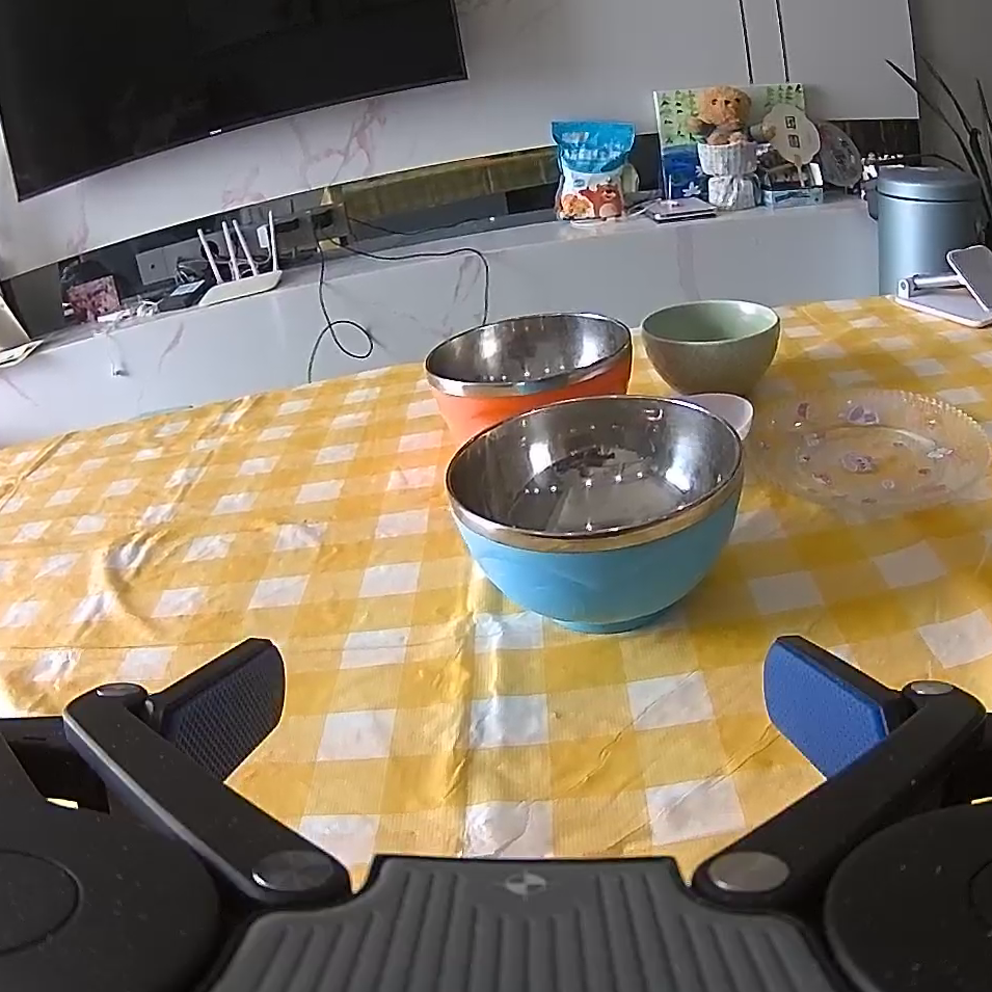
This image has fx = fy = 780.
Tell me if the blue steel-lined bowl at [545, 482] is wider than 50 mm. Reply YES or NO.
YES
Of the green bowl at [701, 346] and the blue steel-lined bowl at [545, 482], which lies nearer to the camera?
The blue steel-lined bowl
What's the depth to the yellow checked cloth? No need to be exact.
About 297 mm
